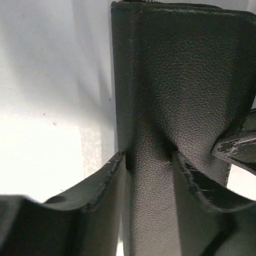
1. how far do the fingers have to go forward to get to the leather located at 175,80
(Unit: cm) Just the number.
2.4
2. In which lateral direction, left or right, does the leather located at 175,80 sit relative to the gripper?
right
